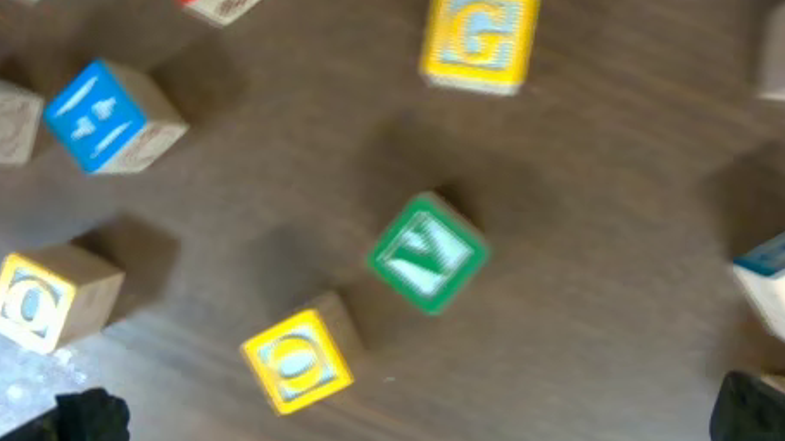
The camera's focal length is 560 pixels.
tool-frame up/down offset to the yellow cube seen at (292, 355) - Down: 6cm.
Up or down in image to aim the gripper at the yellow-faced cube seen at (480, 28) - Up.
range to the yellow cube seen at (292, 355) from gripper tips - 11cm.
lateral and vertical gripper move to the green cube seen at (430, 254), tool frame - Right: 1cm; down: 2cm.
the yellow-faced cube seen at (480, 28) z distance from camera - 18cm.
